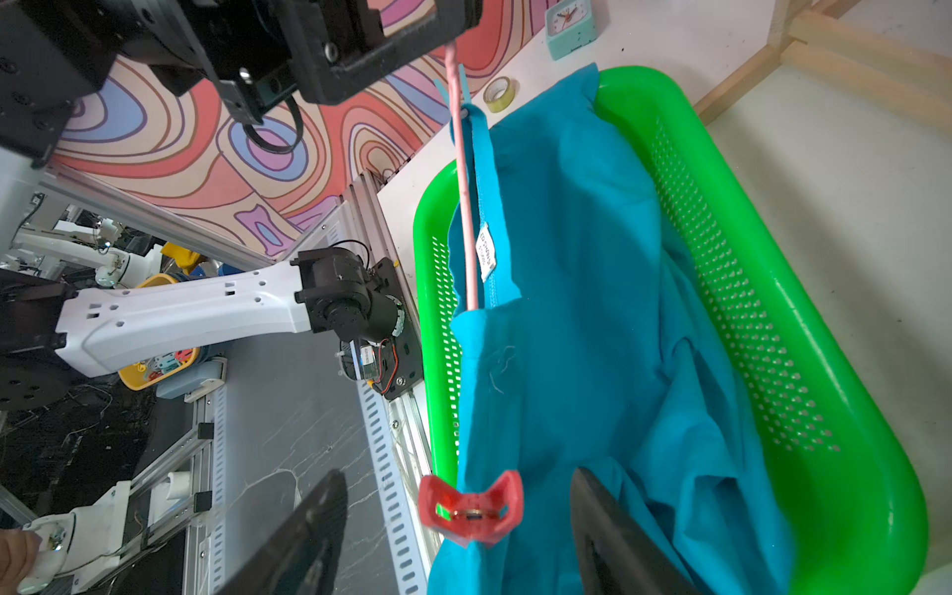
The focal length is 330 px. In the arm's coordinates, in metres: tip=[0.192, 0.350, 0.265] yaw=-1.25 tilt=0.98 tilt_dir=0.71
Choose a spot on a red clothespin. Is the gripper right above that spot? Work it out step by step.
Red clothespin: pixel (470, 509)
Where the gripper would land: (512, 483)
Error right in the picture: about -0.015 m
Error up in the picture: about -0.009 m
Picture right, in the arm's axes = (cos(yaw), sin(yaw)) = (cos(-1.25), sin(-1.25)) = (0.315, -0.949)
Picture up, in the arm's axes = (-sin(yaw), cos(yaw)) = (0.949, 0.315)
Move = error right * picture right + error up * picture up = -0.015 * (0.315, -0.949) + (-0.009) * (0.949, 0.315) = (-0.013, 0.011) m
Goal = tip + move = (0.192, 0.350) + (-0.013, 0.011) = (0.179, 0.361) m
Distance to move = sqrt((-0.013)^2 + 0.011^2) = 0.017 m
Lined up (within 0.02 m)? 0.017 < 0.02, so yes
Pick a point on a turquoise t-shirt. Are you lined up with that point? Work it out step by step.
Turquoise t-shirt: pixel (592, 309)
Where the gripper would land: (512, 483)
Error right in the picture: about 0.015 m
Error up in the picture: about 0.116 m
Picture right, in the arm's axes = (cos(yaw), sin(yaw)) = (cos(-1.25), sin(-1.25)) = (0.315, -0.949)
Picture up, in the arm's axes = (-sin(yaw), cos(yaw)) = (0.949, 0.315)
Move = error right * picture right + error up * picture up = 0.015 * (0.315, -0.949) + 0.116 * (0.949, 0.315) = (0.115, 0.022) m
Goal = tip + move = (0.192, 0.350) + (0.115, 0.022) = (0.307, 0.372) m
Distance to move = sqrt(0.115^2 + 0.022^2) = 0.117 m
Lined up (within 0.02 m)? 0.117 >= 0.02, so no
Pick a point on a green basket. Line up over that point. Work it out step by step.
Green basket: pixel (823, 361)
Where the gripper would land: (512, 483)
Error right in the picture: about 0.131 m
Error up in the picture: about 0.053 m
Picture right, in the arm's axes = (cos(yaw), sin(yaw)) = (cos(-1.25), sin(-1.25)) = (0.315, -0.949)
Picture up, in the arm's axes = (-sin(yaw), cos(yaw)) = (0.949, 0.315)
Move = error right * picture right + error up * picture up = 0.131 * (0.315, -0.949) + 0.053 * (0.949, 0.315) = (0.092, -0.108) m
Goal = tip + move = (0.192, 0.350) + (0.092, -0.108) = (0.284, 0.242) m
Distance to move = sqrt(0.092^2 + (-0.108)^2) = 0.142 m
Already lined up (within 0.02 m)? 0.142 >= 0.02, so no
